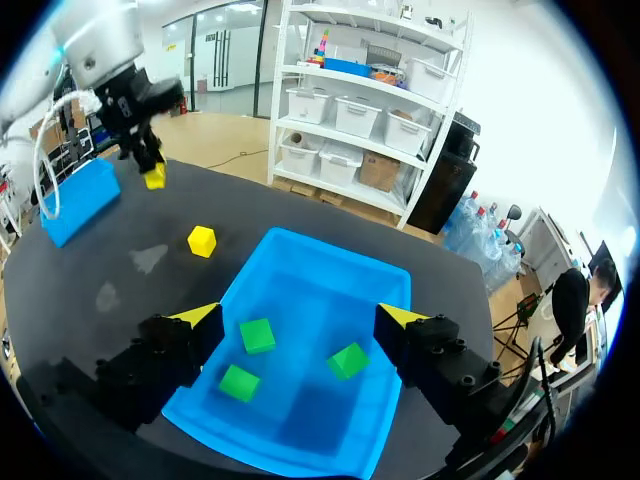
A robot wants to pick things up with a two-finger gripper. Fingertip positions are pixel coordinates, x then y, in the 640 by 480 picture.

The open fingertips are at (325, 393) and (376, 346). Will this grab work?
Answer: No

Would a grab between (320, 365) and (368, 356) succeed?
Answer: No

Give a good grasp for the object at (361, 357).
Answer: [[325, 375], [363, 347]]

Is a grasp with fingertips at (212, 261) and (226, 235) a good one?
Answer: No

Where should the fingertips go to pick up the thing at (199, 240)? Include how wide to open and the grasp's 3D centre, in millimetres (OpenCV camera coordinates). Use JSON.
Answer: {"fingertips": [[187, 248], [212, 254]], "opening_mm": 44, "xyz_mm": [-156, 26, 278]}

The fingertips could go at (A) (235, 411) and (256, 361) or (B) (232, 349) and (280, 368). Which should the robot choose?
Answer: A

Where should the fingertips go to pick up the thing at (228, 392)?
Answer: [[219, 372], [266, 396]]

